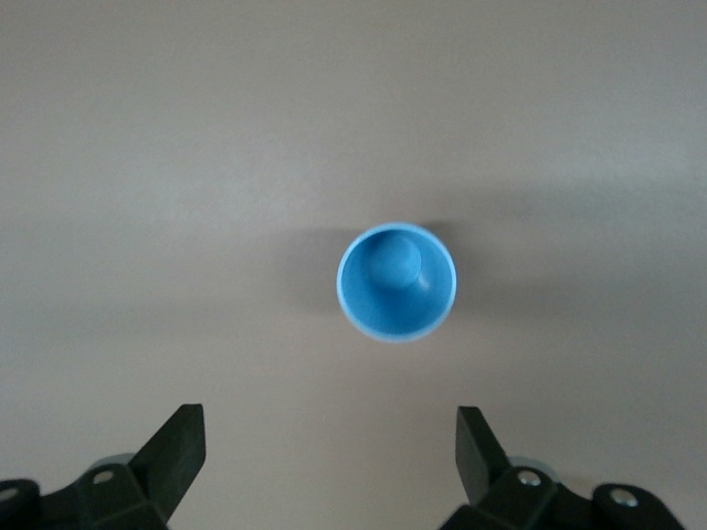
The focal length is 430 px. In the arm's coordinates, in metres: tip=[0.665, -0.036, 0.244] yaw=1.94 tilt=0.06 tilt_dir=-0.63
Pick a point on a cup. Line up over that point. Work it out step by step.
Cup: at (394, 282)
Going straight down, the gripper lands at: (359, 304)
Gap right in the image: about 0.034 m
Gap up in the image: about 0.021 m
Image right, in the arm's axes = (cos(yaw), sin(yaw)) = (cos(1.94), sin(1.94)) = (-0.361, 0.933)
Image up, in the arm's axes = (-sin(yaw), cos(yaw)) = (-0.933, -0.361)
Move = gap right * image right + gap up * image up = 0.034 * (-0.361, 0.933) + 0.021 * (-0.933, -0.361) = (-0.032, 0.024) m
Goal = tip + move = (0.665, -0.036) + (-0.032, 0.024) = (0.633, -0.012) m
Length of the move = sqrt((-0.032)^2 + 0.024^2) = 0.040 m
Lined up to begin with (within 0.02 m)? 0.040 >= 0.02, so no
